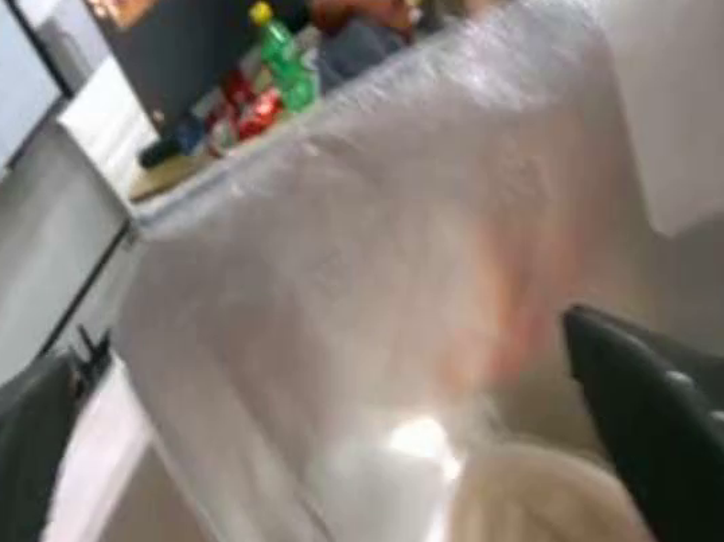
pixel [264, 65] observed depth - 1.304 meters.
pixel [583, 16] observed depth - 0.296 meters.
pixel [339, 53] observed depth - 1.232 meters.
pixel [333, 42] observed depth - 1.249 meters.
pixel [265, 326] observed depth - 0.375 meters.
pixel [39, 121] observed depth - 2.528 meters.
